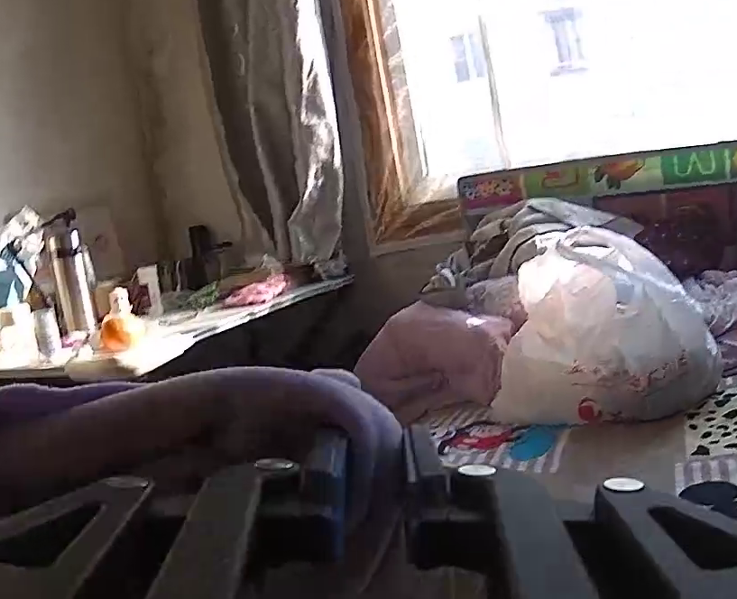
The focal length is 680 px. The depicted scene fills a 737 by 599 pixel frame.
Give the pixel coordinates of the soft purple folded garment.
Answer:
(138, 419)

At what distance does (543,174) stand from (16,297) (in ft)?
4.132

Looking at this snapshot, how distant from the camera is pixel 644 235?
1.412 m

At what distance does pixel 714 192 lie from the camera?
145.2 centimetres

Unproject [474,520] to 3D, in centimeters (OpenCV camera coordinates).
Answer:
(1.5, 3.1, 9.0)

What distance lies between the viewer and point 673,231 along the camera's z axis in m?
1.433

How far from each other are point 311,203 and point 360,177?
0.166m

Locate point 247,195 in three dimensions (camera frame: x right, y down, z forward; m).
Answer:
(-0.334, -0.287, 1.824)

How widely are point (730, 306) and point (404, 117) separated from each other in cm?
101.1

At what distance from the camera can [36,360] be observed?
3.658 feet

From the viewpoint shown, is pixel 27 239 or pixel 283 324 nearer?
pixel 27 239

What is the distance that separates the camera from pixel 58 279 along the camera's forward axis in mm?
1349

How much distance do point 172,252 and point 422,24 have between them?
103.4cm

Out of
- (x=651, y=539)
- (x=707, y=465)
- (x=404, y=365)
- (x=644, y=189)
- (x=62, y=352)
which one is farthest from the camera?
(x=644, y=189)

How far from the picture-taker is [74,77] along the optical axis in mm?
1773

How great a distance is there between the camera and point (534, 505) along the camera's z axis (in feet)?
0.285

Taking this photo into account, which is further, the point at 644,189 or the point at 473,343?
the point at 644,189

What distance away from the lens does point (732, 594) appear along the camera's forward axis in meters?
0.060
